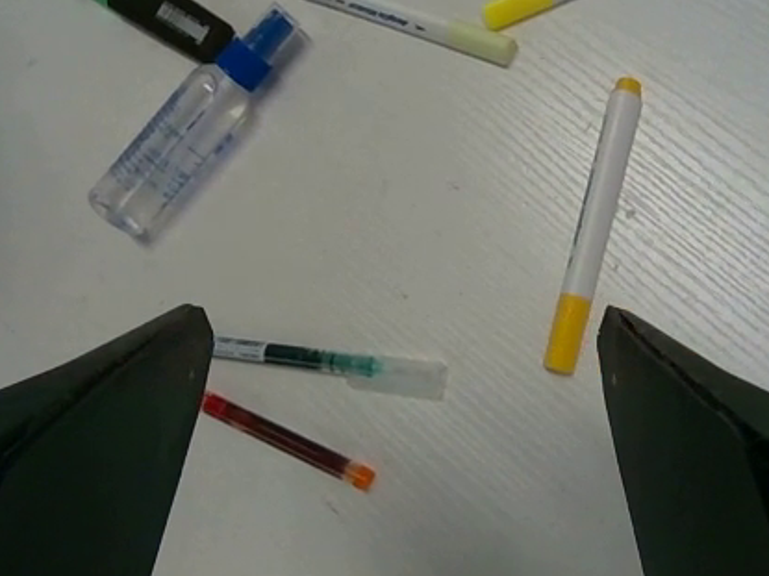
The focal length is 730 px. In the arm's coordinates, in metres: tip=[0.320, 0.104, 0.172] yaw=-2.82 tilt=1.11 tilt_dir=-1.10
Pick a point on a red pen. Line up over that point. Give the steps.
Red pen: at (288, 441)
Where the gripper would land: (533, 359)
Offset right in the image ≈ -0.110 m
Offset up in the image ≈ -0.035 m
Image right, in the arm's axes = (cos(yaw), sin(yaw)) = (cos(-2.82), sin(-2.82)) = (-0.949, -0.316)
Image up, in the arm's axes = (-sin(yaw), cos(yaw)) = (0.316, -0.949)
Move = offset right × image right + offset up × image up = -0.110 × (-0.949, -0.316) + (-0.035) × (0.316, -0.949) = (0.093, 0.068) m
Goal = tip + move = (0.320, 0.104) + (0.093, 0.068) = (0.413, 0.172) m
Length of the move = √(0.093² + 0.068²) = 0.115 m
Lined up before moving (within 0.02 m)? 0.115 ≥ 0.02, so no
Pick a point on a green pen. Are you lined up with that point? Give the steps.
Green pen: at (328, 367)
Where the gripper would land: (533, 359)
Offset right in the image ≈ -0.089 m
Offset up in the image ≈ -0.003 m
Image right, in the arm's axes = (cos(yaw), sin(yaw)) = (cos(-2.82), sin(-2.82)) = (-0.949, -0.316)
Image up, in the arm's axes = (-sin(yaw), cos(yaw)) = (0.316, -0.949)
Move = offset right × image right + offset up × image up = -0.089 × (-0.949, -0.316) + (-0.003) × (0.316, -0.949) = (0.084, 0.031) m
Goal = tip + move = (0.320, 0.104) + (0.084, 0.031) = (0.404, 0.135) m
Length of the move = √(0.084² + 0.031²) = 0.090 m
Lined up (within 0.02 m)? 0.090 ≥ 0.02, so no
